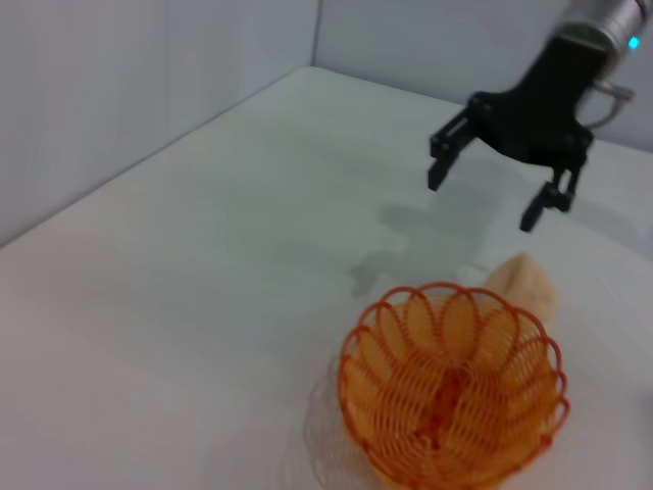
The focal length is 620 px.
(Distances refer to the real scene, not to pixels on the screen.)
**Judging from the image, how far is the spot at pixel x=151, y=121 from the spot at pixel x=32, y=187? Roughly is fine.**
16 cm.

**how far away is the spot at pixel x=555, y=467 from the camera in this shot
Roughly is fine.**
39 cm.

**closest to cam between the spot at pixel x=130, y=360 and the spot at pixel x=151, y=121?**
The spot at pixel x=130, y=360.

**How far apart are the spot at pixel x=150, y=383 and the spot at pixel x=104, y=105 in real space, point to point? Roughly is fine.**
28 cm.

**Give the depth of the spot at pixel x=104, y=105 relative to the camera. Roughly is fine.**
57 cm.

**What depth does the camera see the spot at pixel x=255, y=232 at? Roughly is fine.**
57 cm.

**Which is farther from the spot the photo was taken from, the spot at pixel x=32, y=187 or the spot at pixel x=150, y=383?**
The spot at pixel x=32, y=187.

